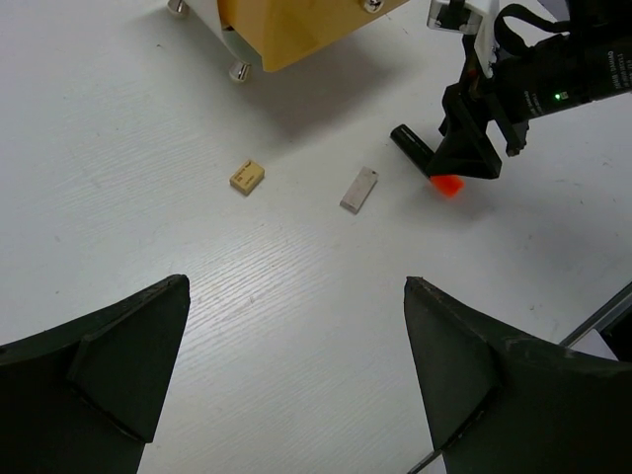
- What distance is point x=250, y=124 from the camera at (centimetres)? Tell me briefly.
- Looking through the camera, point x=250, y=124 is about 44.3 centimetres away.
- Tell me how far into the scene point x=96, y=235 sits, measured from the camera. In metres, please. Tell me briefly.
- The range from the camera to point x=96, y=235 is 0.368 metres.
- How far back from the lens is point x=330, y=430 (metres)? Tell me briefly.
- Point x=330, y=430 sits 0.339 metres from the camera.
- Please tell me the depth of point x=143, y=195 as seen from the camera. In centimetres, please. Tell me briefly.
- The distance from the camera to point x=143, y=195 is 39.1 centimetres.
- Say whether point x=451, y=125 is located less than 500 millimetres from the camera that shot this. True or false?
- true
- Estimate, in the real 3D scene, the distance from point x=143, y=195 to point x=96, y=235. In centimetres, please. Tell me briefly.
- The 3D distance between point x=143, y=195 and point x=96, y=235 comes to 5.9 centimetres.
